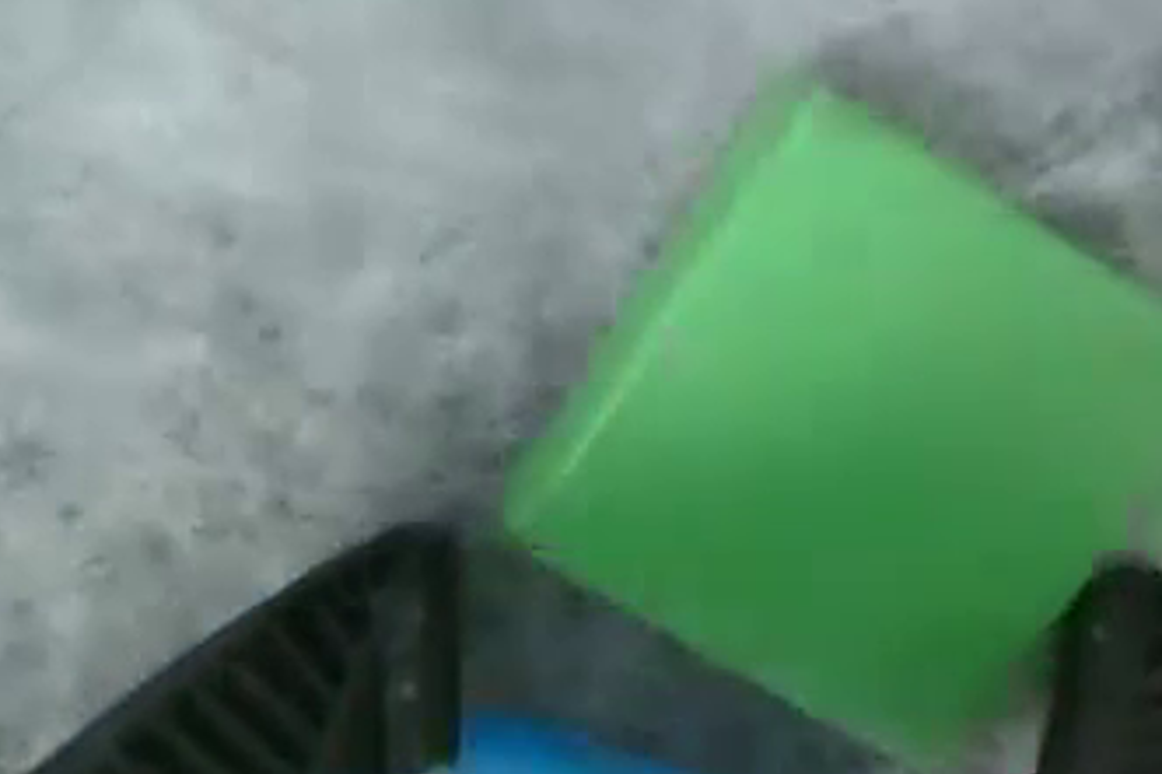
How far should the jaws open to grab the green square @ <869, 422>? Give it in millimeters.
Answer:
It measures about 36mm.
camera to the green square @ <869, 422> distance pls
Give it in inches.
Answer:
I'd estimate 4.1in.
